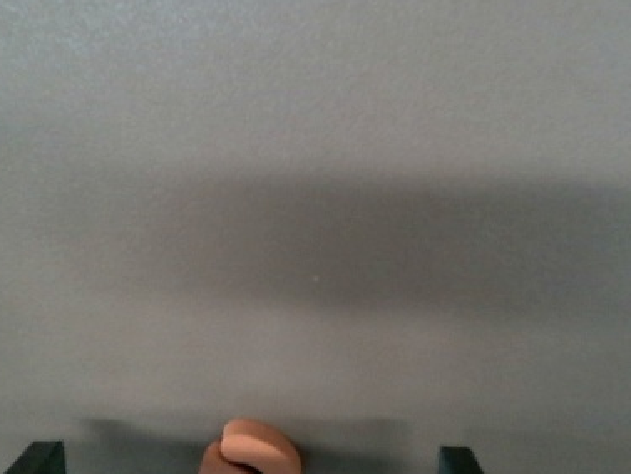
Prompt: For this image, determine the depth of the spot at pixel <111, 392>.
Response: 16.0 centimetres

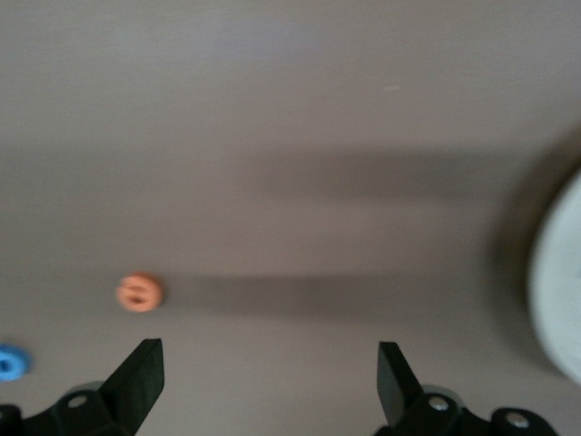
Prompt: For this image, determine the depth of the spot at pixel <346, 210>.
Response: 22.7 centimetres

